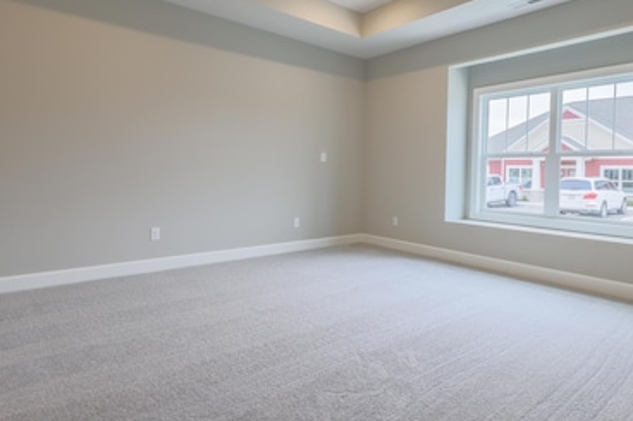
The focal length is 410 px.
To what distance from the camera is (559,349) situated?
237cm

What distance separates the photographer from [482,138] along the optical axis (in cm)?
486

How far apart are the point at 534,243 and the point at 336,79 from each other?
10.9ft

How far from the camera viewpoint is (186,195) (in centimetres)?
464

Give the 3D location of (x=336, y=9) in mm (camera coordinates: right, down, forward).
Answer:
(267, -2377, 4676)

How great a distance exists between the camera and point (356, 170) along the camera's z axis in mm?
5974

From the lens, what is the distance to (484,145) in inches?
192

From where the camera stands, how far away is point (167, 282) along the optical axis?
4.07 metres

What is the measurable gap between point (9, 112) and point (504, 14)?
4580mm

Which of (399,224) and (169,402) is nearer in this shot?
(169,402)

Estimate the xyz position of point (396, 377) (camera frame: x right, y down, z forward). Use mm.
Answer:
(441, 860, 2180)

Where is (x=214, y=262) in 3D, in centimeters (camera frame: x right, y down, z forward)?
(-106, 54, 484)

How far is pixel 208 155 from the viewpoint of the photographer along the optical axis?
473 cm

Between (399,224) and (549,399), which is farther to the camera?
(399,224)

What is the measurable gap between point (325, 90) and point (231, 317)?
344 cm

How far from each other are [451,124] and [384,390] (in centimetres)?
364

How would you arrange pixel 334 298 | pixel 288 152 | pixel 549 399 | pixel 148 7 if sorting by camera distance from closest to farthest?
pixel 549 399 < pixel 334 298 < pixel 148 7 < pixel 288 152

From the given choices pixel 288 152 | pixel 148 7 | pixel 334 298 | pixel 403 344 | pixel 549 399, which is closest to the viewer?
pixel 549 399

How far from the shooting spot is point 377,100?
5725mm

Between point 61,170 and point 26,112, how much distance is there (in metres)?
0.53

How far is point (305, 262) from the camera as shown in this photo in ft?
15.9

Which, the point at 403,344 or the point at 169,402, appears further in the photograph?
the point at 403,344

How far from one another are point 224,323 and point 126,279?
163 cm
